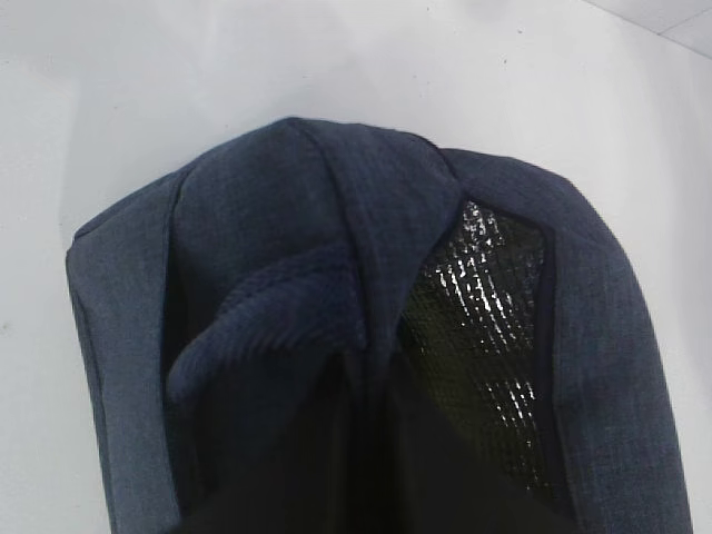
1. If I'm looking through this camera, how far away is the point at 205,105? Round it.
12 inches
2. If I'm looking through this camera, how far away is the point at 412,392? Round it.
4 inches
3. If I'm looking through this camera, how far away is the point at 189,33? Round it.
12 inches
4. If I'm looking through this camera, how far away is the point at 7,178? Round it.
10 inches
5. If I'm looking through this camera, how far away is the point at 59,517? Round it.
10 inches
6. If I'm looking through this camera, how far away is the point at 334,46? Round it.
14 inches
